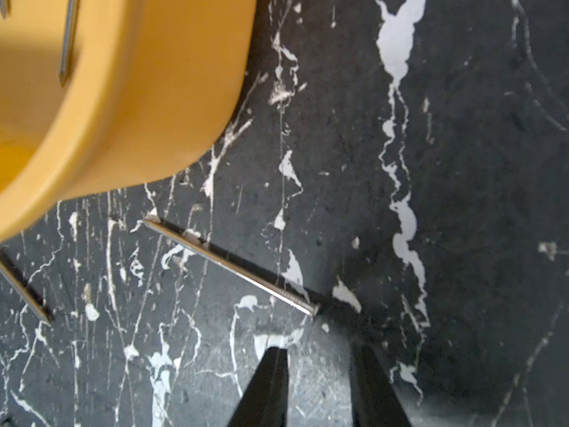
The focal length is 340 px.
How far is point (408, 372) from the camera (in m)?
0.11
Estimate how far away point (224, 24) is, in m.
0.09
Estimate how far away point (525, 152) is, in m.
0.10
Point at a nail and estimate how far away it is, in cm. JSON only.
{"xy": [292, 299], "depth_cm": 11.3}
